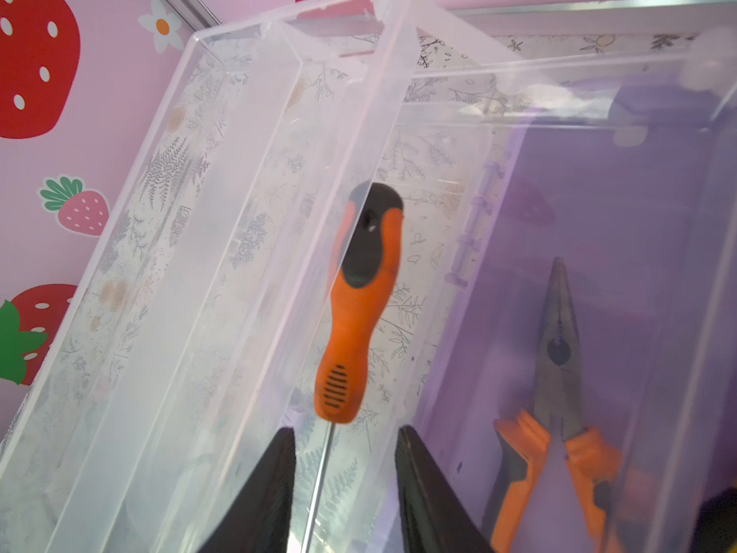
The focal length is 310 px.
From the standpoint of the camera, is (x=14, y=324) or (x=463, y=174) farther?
(x=14, y=324)

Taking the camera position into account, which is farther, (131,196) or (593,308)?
(131,196)

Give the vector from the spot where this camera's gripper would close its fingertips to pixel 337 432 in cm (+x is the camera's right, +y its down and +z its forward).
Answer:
(-1.2, 4.6, 10.6)

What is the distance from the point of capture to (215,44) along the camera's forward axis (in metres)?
0.422

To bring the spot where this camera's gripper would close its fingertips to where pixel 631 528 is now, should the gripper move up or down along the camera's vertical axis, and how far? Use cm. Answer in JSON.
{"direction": "down", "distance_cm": 4.7}

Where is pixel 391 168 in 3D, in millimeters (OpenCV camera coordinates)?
(16, -77, 236)

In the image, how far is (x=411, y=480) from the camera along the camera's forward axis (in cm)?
7.6

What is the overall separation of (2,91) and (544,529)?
633 mm

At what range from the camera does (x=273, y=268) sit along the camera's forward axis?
0.859 ft

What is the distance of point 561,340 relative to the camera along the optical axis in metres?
0.150

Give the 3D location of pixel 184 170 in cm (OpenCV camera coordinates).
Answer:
(-23.4, -12.5, 37.0)

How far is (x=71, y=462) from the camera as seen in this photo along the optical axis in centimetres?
32.0

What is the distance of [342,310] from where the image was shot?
123mm

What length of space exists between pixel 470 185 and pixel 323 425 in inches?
6.97

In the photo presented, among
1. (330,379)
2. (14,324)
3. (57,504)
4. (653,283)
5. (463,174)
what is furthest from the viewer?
(14,324)

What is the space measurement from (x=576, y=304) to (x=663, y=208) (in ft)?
0.191

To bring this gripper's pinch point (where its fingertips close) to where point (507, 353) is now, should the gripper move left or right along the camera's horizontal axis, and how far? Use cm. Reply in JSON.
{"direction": "right", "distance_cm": 8.1}

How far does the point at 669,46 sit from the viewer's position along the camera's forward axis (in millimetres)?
179

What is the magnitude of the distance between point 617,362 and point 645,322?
0.068 feet

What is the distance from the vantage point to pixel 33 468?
13.76 inches

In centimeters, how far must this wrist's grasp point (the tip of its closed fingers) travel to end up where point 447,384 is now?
10.1

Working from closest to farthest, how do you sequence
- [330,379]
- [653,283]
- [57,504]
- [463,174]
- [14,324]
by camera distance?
[330,379] < [653,283] < [463,174] < [57,504] < [14,324]

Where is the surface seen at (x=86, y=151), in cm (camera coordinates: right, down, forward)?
(-41.0, -17.0, 41.3)

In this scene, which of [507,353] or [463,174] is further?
[463,174]

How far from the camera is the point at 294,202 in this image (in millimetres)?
272

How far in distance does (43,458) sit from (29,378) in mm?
197

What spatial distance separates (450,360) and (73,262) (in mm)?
577
